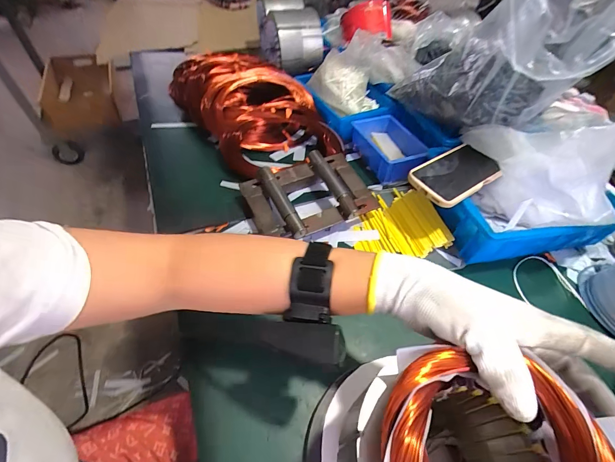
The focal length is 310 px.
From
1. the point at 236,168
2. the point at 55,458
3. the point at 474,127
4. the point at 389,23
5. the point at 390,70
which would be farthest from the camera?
the point at 389,23

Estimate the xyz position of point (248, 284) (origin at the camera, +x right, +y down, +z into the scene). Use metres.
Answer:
(-0.051, 0.046, 0.268)

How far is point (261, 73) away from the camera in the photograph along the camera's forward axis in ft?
2.115

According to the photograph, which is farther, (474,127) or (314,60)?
(314,60)

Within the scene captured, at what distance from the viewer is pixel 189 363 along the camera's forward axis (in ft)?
3.555

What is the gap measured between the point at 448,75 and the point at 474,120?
0.105 metres

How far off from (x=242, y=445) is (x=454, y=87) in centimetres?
58.2

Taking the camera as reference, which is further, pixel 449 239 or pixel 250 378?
pixel 449 239

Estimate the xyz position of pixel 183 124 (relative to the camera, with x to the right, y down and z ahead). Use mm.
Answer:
(-269, -231, 667)

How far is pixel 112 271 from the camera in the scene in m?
0.242

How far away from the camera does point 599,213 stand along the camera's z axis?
16.01 inches

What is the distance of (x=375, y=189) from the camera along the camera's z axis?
57.3 centimetres

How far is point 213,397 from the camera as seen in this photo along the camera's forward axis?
0.349 m

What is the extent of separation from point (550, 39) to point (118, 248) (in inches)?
26.73

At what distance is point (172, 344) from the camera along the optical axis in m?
1.107

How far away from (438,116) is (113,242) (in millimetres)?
549

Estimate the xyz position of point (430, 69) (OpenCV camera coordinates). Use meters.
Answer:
(0.225, -0.294, 0.562)

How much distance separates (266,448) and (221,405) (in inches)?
2.58

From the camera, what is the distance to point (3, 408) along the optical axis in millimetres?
204

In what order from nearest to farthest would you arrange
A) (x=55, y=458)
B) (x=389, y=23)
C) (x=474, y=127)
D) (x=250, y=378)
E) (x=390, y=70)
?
(x=55, y=458) < (x=250, y=378) < (x=474, y=127) < (x=390, y=70) < (x=389, y=23)

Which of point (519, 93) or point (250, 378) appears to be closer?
point (250, 378)

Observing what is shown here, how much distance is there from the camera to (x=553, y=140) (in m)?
0.389

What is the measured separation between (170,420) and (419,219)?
1.771 ft
